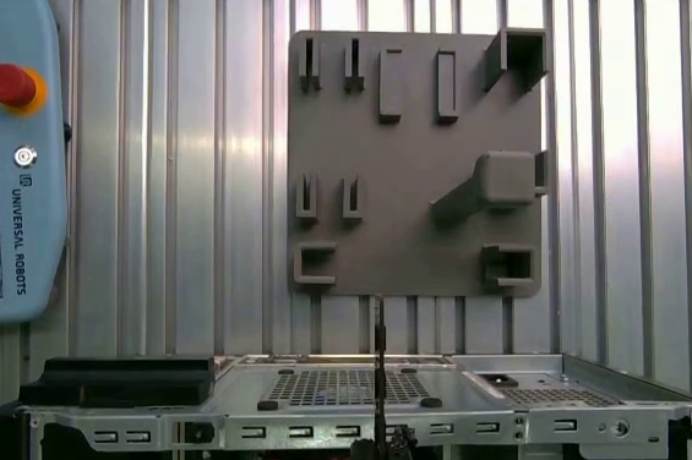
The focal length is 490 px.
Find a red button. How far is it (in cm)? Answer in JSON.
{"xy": [11, 86], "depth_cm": 34.1}
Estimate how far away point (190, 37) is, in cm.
40.1
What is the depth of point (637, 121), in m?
0.41
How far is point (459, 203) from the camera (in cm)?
31.6
